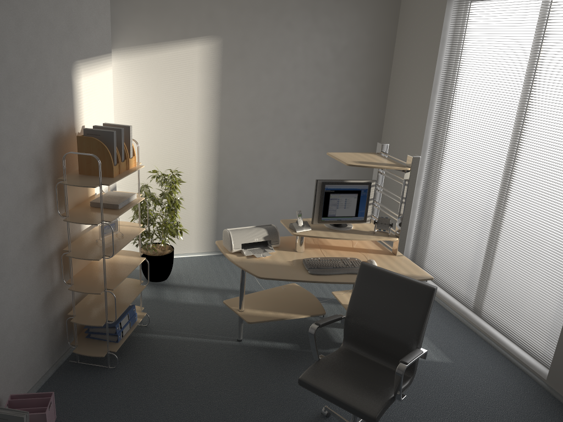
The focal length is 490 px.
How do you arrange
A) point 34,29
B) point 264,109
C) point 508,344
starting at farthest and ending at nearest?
1. point 264,109
2. point 508,344
3. point 34,29

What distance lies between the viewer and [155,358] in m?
3.66

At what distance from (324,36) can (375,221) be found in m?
2.25

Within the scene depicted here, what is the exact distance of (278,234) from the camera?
156 inches

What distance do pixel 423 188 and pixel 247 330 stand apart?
2404 mm

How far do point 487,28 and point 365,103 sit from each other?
5.30 ft

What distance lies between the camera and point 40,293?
320cm

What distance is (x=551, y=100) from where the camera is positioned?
3.77 m

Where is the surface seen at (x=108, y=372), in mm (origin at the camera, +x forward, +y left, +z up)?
(3471, 1231, -1153)

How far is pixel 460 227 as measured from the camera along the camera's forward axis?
4.64m

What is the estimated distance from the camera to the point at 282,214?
18.5ft

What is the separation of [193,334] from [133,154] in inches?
60.6

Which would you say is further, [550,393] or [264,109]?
[264,109]

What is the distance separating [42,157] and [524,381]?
150 inches

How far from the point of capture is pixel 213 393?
3.35m

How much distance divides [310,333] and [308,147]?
9.94 ft

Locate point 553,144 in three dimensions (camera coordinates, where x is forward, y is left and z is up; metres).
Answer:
(3.63, -2.03, 0.49)

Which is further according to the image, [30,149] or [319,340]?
[319,340]

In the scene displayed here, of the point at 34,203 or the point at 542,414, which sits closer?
the point at 34,203

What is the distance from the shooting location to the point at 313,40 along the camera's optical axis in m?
5.10

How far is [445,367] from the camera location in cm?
384

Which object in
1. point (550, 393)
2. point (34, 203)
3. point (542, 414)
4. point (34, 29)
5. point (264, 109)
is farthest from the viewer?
point (264, 109)

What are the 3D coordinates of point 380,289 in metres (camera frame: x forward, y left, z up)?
(2.96, -0.60, -0.48)
